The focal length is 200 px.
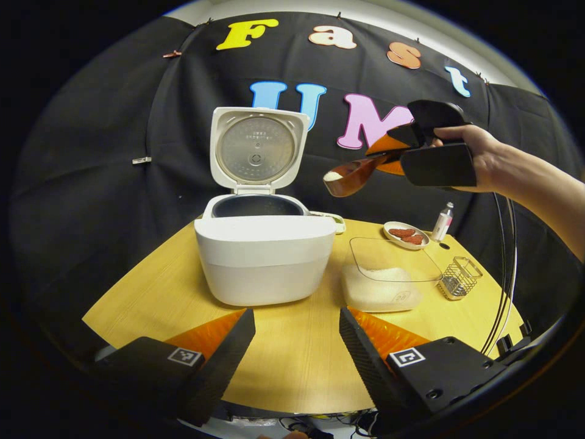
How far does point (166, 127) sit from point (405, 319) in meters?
1.172

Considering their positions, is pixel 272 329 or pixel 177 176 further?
pixel 177 176

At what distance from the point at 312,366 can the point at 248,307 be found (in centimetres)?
17.2

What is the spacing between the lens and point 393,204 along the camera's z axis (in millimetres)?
806

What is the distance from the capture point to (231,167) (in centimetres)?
46.1

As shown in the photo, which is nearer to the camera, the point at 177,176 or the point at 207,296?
the point at 207,296

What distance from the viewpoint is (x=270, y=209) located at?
19.80 inches

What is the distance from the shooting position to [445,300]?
13.61 inches

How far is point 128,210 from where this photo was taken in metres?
0.652

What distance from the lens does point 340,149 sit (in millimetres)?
764

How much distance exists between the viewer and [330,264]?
0.495m

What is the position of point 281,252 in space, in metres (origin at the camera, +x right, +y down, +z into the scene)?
(-0.015, 0.052, 0.267)

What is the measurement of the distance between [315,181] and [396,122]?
49.6 cm

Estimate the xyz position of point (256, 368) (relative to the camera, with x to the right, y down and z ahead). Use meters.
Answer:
(-0.054, 0.246, 0.201)

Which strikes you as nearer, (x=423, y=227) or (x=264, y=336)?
(x=264, y=336)

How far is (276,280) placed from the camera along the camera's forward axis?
292 millimetres

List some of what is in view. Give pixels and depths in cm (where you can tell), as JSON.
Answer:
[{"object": "wooden spoon", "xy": [351, 178]}, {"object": "small bottle", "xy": [442, 222], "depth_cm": 64.0}, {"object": "white rice cooker", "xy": [265, 262], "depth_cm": 26.9}, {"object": "clear rice container", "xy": [384, 277]}, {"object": "wire chopstick holder", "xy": [459, 277]}]

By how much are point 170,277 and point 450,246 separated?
3.335 ft
